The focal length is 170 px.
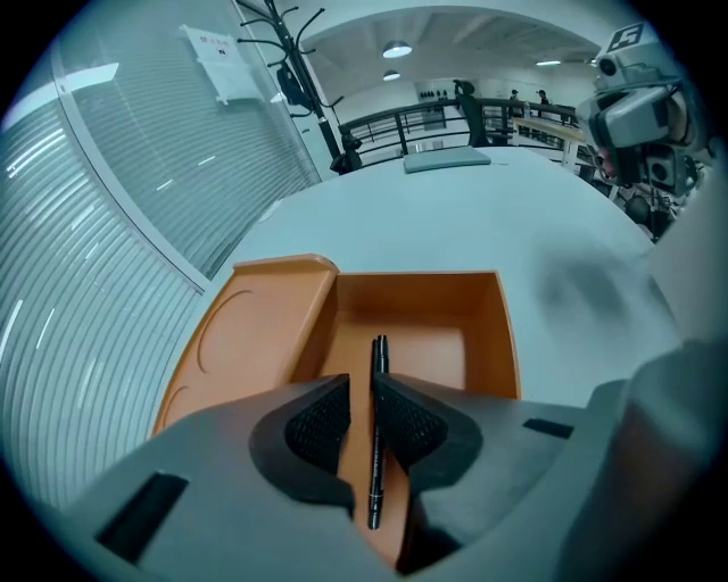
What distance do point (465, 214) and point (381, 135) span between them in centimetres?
325.8

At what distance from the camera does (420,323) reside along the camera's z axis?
0.468ft

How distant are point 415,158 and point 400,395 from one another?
0.566 meters

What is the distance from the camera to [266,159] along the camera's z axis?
0.635m

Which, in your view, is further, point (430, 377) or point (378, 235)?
point (378, 235)

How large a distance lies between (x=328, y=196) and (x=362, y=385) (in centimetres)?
48.5

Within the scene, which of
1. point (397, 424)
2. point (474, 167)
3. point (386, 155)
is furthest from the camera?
point (386, 155)

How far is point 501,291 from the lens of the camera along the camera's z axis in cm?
8.5

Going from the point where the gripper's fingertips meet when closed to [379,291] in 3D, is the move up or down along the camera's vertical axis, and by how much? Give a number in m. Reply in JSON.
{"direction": "up", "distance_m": 0.054}

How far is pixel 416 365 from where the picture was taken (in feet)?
0.411

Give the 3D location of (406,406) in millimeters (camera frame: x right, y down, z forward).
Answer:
(21, 54, 70)

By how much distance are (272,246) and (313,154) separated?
3.637 ft

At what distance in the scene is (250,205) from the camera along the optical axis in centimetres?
56.7

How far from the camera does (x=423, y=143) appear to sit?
2.217 m

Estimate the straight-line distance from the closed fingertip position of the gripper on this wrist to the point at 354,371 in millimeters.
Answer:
35

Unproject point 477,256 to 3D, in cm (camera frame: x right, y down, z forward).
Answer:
(13.2, -4.1, 17.4)

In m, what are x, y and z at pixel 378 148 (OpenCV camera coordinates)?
(0.257, -2.345, 2.321)

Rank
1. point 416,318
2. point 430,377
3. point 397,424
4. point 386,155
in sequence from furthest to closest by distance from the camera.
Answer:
point 386,155
point 416,318
point 430,377
point 397,424

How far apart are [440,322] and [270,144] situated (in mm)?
1061

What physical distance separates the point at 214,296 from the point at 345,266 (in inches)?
13.80

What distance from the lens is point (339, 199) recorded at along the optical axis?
1.314 ft

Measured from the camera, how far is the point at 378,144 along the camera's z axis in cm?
235.1

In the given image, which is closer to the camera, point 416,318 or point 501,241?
point 416,318

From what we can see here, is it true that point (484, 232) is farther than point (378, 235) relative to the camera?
No

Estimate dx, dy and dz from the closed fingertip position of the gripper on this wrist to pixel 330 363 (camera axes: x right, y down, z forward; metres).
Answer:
(-0.036, 0.010, 0.034)

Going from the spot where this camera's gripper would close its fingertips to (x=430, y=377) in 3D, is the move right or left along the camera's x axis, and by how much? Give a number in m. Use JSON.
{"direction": "right", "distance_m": 0.043}

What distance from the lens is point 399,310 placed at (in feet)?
0.494
